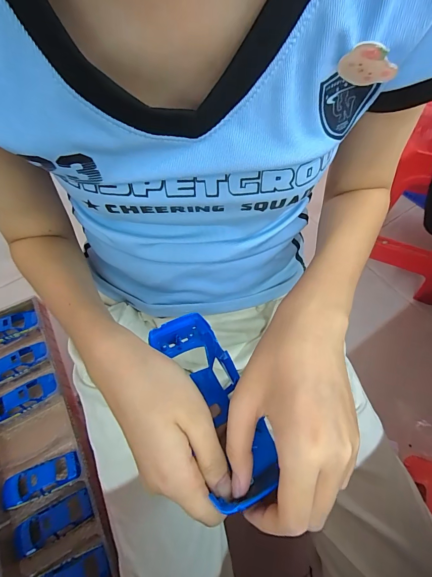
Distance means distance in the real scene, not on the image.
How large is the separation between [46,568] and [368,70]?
712mm

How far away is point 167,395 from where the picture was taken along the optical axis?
0.589 feet

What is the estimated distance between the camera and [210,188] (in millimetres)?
222

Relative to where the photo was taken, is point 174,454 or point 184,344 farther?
point 184,344

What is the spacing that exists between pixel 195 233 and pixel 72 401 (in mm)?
494

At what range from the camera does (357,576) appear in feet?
1.190

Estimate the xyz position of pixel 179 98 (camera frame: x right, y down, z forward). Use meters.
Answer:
(-0.022, -0.115, 0.187)

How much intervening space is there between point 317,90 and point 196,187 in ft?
0.310

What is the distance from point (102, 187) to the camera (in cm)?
21.7

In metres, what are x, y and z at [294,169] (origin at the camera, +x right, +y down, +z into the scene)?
(0.055, -0.084, 0.217)

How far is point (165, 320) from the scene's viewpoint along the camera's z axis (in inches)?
13.79

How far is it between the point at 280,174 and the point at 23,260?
250 mm

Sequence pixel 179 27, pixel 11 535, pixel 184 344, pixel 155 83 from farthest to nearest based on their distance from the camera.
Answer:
pixel 11 535 → pixel 184 344 → pixel 155 83 → pixel 179 27

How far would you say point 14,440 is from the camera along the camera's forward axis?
1.913 ft

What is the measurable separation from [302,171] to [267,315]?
0.185 meters

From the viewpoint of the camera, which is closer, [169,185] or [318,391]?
[318,391]

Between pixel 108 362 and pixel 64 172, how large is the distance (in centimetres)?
12.5

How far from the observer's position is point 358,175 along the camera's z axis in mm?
296

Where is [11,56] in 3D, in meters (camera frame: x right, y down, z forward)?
(-0.100, -0.113, 0.151)

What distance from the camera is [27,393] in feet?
1.974

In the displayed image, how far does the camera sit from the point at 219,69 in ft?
0.577

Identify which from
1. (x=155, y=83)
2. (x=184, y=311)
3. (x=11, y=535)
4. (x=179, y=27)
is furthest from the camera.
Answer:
(x=11, y=535)

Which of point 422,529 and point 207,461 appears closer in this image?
point 207,461
